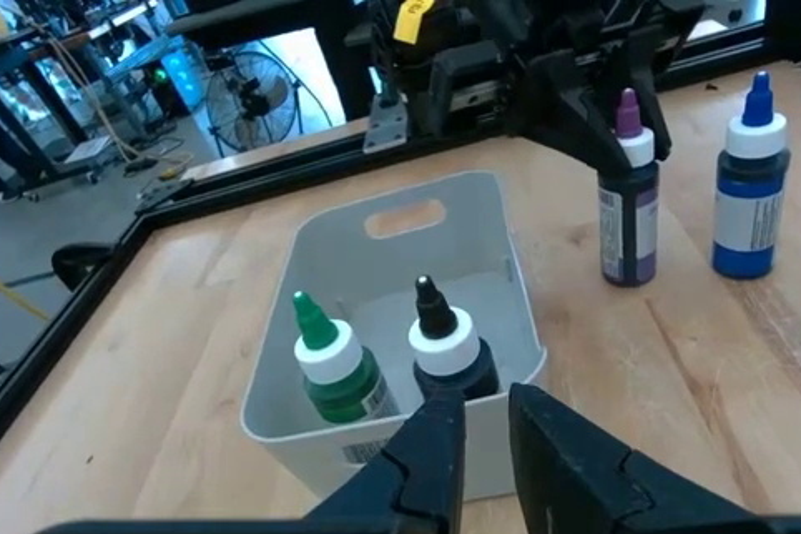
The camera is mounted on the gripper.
Suppose the image is rotated so its left edge becomes the top edge. Would the blue bottle at (753, 158) be below or above the purple-capped bottle at (629, 192)? Answer: below
In the camera view, does sliding the purple-capped bottle at (629, 192) toward the blue bottle at (753, 158) mean moving it left or right? Answer: right
